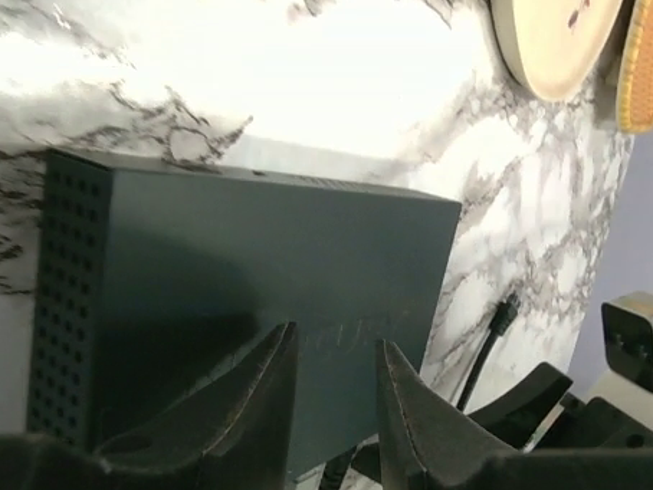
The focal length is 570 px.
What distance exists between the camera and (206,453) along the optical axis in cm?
7.3

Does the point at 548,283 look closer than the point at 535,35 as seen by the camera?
No

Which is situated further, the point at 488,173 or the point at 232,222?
the point at 488,173

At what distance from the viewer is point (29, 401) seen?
0.132 metres

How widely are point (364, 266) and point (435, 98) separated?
0.320 feet

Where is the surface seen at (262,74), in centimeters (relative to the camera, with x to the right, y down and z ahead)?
(-1.8, -4.9, 16.5)

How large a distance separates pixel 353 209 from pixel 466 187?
13.9 cm

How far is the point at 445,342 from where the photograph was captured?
1.076 feet

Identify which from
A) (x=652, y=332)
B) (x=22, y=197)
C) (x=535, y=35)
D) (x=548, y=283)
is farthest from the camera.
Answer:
(x=548, y=283)

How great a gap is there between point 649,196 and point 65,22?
68.0cm

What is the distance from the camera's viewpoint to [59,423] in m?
0.125

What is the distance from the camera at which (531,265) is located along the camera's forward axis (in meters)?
0.426

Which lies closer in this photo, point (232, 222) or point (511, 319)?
point (232, 222)

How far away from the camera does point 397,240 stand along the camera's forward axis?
0.652ft

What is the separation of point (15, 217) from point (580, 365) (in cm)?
70.0

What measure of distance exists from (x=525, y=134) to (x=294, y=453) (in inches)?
9.71

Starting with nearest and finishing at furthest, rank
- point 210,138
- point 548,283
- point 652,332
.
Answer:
point 210,138, point 652,332, point 548,283

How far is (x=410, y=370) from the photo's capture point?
118 mm

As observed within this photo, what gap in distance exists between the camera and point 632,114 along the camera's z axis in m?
0.443

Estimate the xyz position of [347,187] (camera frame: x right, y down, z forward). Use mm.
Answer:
(7, -18, 180)

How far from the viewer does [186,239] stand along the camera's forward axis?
125 millimetres

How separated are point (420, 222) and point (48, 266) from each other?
12.7 centimetres

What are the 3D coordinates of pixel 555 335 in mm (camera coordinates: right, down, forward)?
(235, 93, 559)
